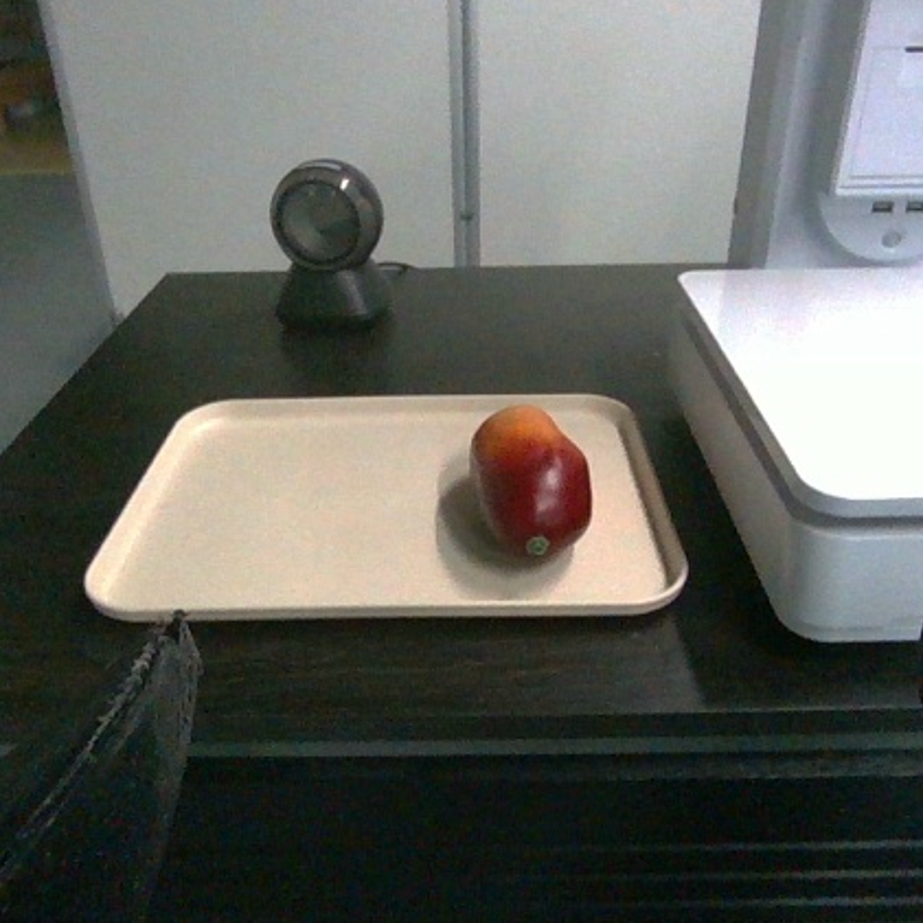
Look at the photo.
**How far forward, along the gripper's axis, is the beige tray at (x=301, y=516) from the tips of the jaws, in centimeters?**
~34.0 cm

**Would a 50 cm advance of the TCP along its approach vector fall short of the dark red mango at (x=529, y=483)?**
no

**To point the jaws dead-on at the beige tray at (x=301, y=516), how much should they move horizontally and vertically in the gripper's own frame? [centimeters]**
left by 10.5 cm / down by 21.5 cm

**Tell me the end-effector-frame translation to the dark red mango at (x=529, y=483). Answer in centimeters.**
right by 2.0 cm / down by 16.4 cm / forward by 29.3 cm

